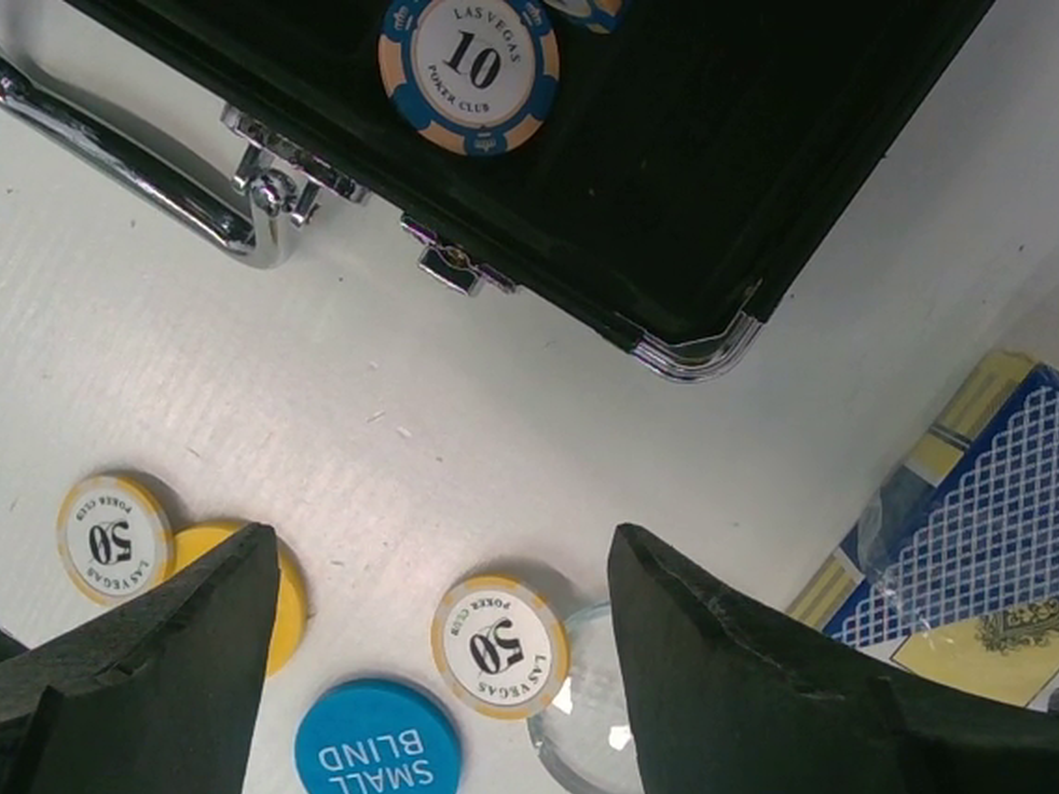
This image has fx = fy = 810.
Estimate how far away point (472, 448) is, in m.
0.214
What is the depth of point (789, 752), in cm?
7.2
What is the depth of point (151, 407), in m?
0.227
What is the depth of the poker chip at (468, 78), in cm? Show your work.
Physical span ≈ 3.9 cm
Edge pixels: (383, 78), (558, 78)
Span in pixels = 558 − 383 = 175 px
Distance from the camera = focal length × physical span / span in pixels = 810 × 3.9 / 175 = 18.1 cm
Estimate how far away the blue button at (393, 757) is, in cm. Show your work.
Physical span ≈ 5.0 cm
Edge pixels: (295, 757), (461, 757)
Span in pixels = 461 − 295 = 166 px
Distance from the camera = focal length × physical span / span in pixels = 810 × 5.0 / 166 = 24.4 cm
